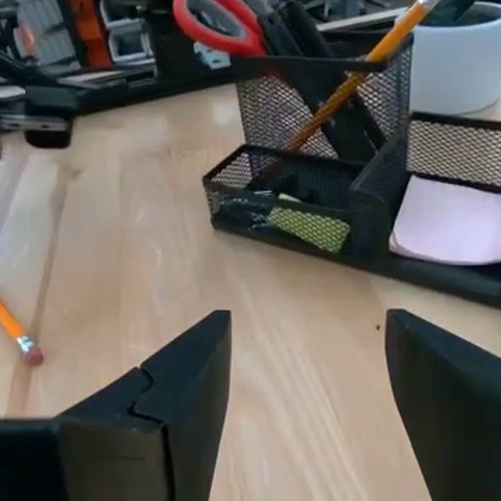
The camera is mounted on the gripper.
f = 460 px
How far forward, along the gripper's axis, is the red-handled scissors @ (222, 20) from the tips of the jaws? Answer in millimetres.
223 millimetres
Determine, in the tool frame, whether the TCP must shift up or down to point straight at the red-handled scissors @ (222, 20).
Up
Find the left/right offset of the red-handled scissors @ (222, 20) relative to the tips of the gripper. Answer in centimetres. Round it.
Left: 4 centimetres
